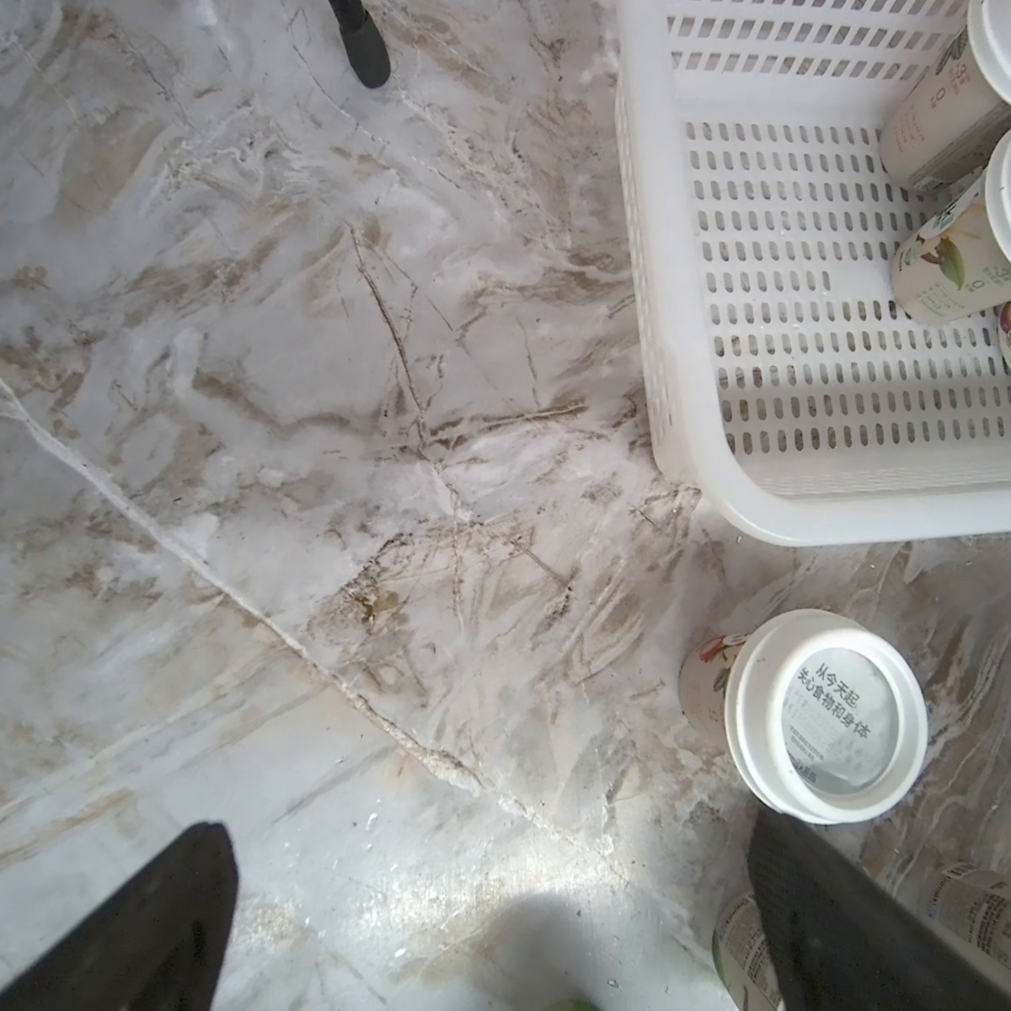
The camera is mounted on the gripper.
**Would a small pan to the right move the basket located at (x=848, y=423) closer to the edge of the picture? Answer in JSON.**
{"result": "no"}

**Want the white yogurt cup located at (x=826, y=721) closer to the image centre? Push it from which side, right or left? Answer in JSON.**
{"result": "right"}

